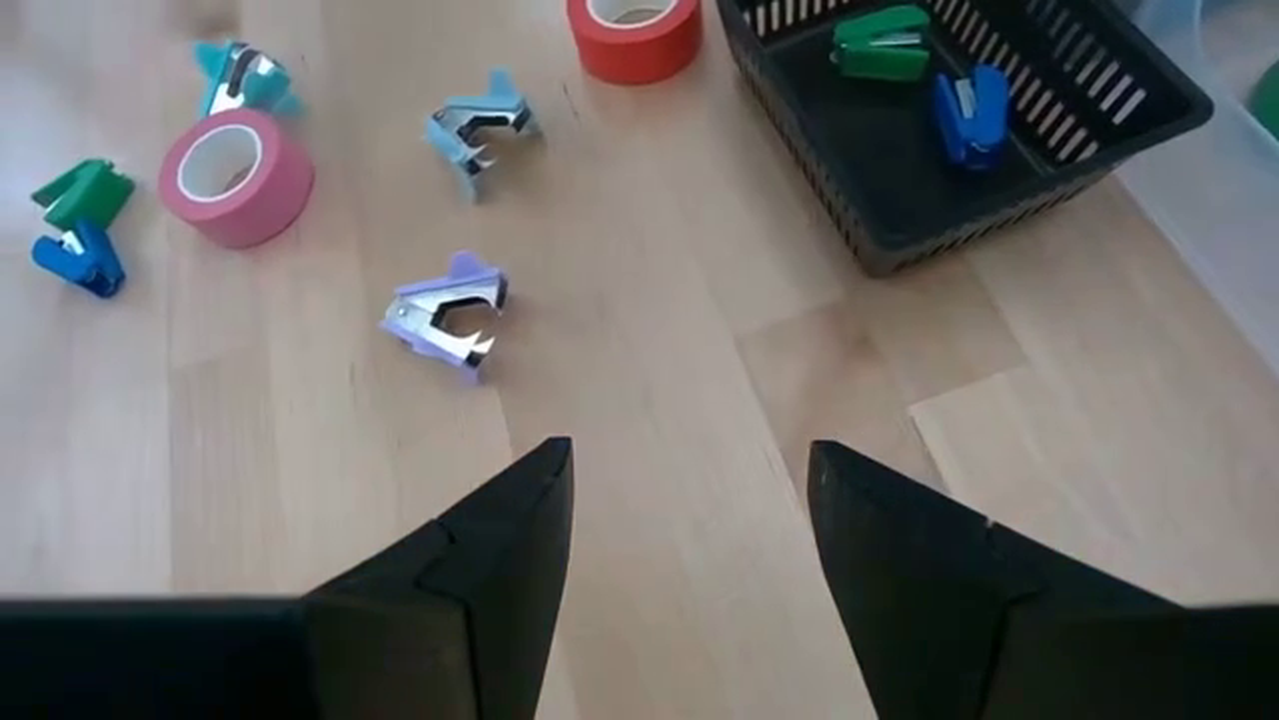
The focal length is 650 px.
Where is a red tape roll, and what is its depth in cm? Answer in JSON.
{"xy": [636, 37], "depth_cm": 28.6}
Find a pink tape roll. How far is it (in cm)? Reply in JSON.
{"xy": [236, 171], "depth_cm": 30.6}
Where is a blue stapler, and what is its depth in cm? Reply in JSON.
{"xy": [970, 99], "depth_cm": 25.6}
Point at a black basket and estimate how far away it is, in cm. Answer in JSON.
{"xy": [1108, 99], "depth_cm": 22.3}
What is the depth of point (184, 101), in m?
0.351
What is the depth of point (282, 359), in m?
0.279
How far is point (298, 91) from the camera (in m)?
0.340
